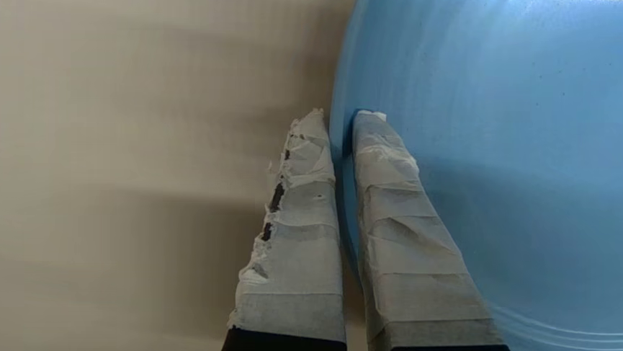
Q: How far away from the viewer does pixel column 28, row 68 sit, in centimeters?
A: ~13.2 cm
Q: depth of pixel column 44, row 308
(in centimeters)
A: ~16.5 cm
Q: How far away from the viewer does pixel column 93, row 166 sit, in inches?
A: ~5.7 in
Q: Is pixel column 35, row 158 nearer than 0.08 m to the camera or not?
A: nope
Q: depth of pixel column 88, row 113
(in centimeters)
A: ~13.8 cm
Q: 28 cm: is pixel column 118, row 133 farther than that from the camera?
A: nope
